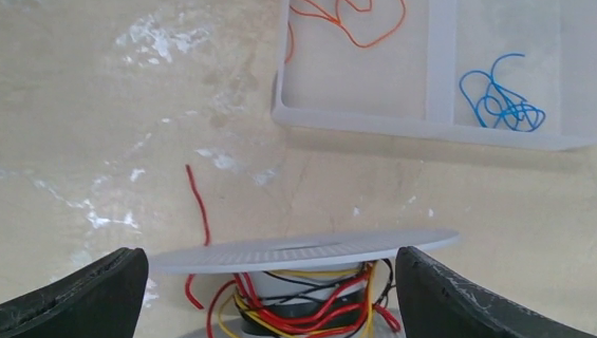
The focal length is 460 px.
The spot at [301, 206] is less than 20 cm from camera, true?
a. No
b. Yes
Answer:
a
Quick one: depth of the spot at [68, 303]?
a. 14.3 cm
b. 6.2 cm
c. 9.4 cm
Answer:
c
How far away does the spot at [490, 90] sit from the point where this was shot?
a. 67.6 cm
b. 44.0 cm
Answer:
b
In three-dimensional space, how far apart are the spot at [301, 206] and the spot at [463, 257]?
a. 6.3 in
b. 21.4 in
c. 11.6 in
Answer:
a
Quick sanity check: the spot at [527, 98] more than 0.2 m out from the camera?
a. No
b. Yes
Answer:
b
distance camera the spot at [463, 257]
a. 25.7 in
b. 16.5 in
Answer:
b
